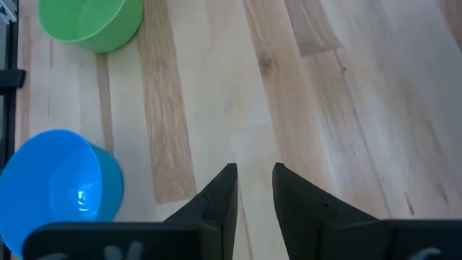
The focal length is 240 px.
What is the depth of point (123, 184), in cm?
24.9
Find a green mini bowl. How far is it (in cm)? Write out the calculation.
Position in the image: (106, 32)
Edges: (42, 26), (138, 26)
Apparent size = 138 − 42 = 96 px
Physical size ≈ 10.3 cm
Distance from the camera = focal length × physical size ÷ apparent size = 240 × 10.3 ÷ 96 = 25.8 cm
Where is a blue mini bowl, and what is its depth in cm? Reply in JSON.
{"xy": [61, 183], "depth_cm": 26.2}
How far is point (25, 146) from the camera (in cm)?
23.2
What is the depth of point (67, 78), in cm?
29.2
